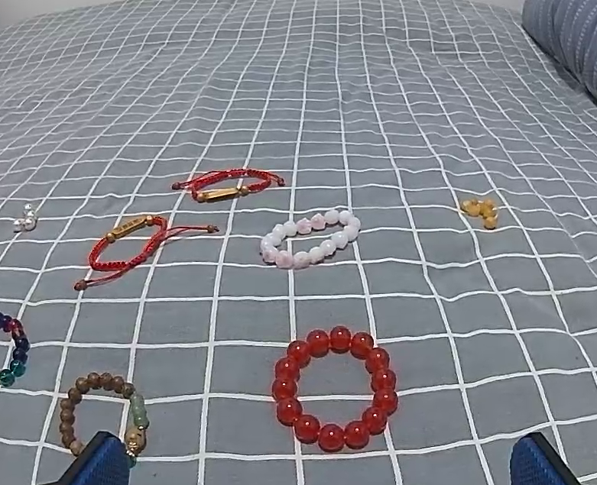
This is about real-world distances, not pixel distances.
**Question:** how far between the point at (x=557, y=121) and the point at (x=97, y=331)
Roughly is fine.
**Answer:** 68 centimeters

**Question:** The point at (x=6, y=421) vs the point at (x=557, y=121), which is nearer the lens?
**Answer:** The point at (x=6, y=421)

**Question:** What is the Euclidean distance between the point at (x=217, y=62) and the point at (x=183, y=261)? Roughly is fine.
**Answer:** 56 centimeters

